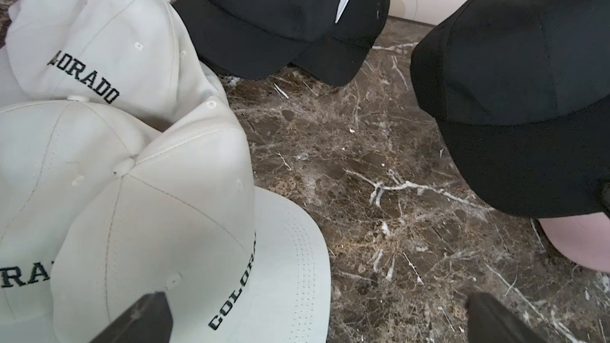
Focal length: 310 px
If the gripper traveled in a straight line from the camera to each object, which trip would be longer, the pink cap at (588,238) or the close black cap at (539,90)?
The pink cap.
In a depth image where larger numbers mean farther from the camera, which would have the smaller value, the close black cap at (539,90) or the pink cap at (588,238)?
The close black cap.
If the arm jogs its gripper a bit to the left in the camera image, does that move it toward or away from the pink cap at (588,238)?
Away from.
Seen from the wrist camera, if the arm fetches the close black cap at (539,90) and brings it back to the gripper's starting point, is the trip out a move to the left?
No.
